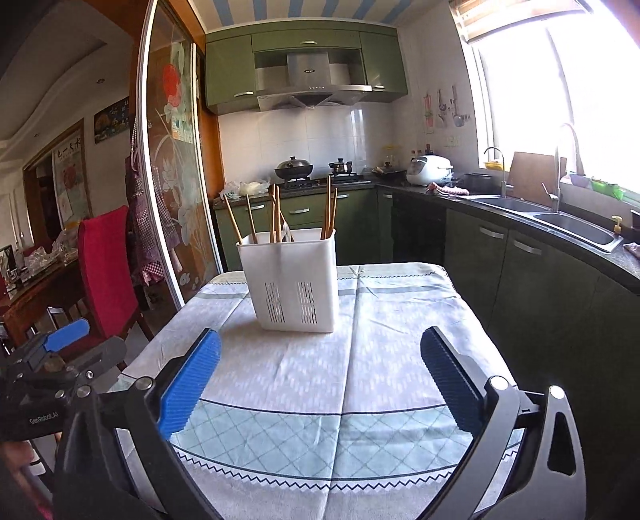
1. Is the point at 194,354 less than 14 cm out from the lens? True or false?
True
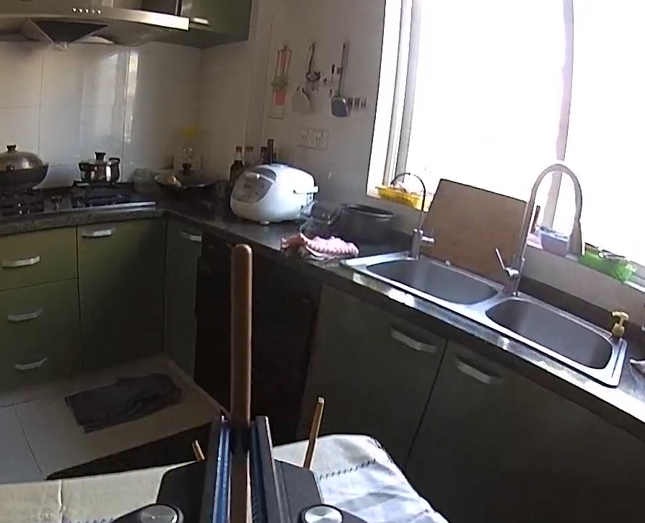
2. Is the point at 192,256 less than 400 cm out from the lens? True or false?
True
